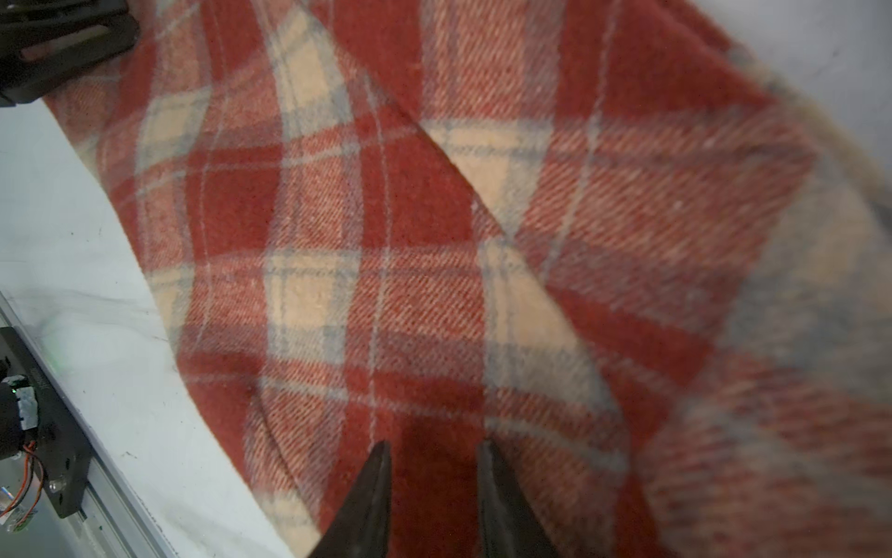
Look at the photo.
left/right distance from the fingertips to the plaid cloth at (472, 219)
Right by 1.1 cm
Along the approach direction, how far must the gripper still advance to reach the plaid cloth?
3.6 cm
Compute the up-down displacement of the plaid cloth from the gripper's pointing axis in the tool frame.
Up by 5.9 cm
